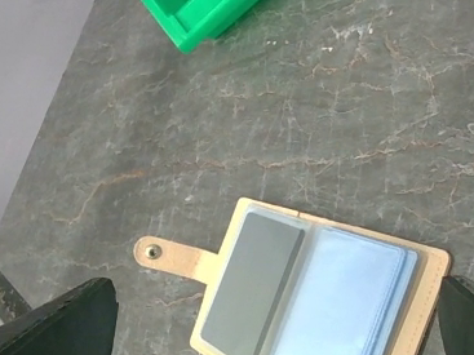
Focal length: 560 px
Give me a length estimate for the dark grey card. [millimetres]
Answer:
86mm
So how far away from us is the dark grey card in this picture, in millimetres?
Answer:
337mm
